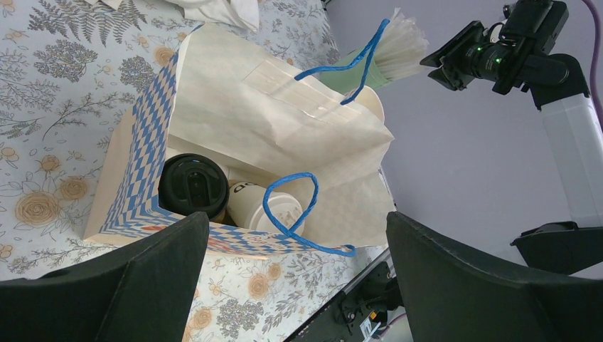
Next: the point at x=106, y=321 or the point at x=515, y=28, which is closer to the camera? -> The point at x=106, y=321 is the nearer one.
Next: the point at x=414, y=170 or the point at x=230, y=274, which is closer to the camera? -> The point at x=230, y=274 is the nearer one.
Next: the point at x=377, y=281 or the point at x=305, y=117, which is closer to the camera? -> The point at x=305, y=117 is the nearer one.
